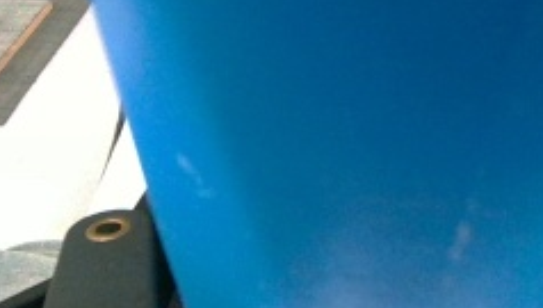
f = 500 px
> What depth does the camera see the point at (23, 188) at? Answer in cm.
108.4
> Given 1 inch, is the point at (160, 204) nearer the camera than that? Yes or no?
no
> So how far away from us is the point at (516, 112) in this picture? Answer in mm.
43
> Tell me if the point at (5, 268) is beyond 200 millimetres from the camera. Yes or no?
yes
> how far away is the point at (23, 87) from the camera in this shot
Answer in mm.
1298
